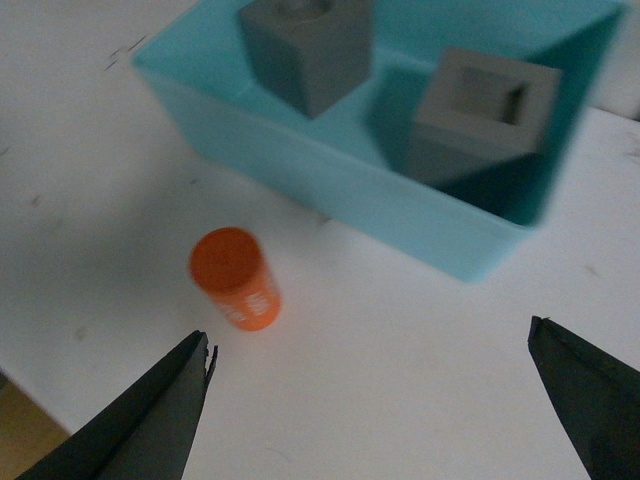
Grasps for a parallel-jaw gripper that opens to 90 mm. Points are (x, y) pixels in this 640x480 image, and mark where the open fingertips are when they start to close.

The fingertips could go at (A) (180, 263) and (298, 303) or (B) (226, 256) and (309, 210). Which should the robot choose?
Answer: A

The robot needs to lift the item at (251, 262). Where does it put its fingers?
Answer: [[192, 307], [280, 253]]

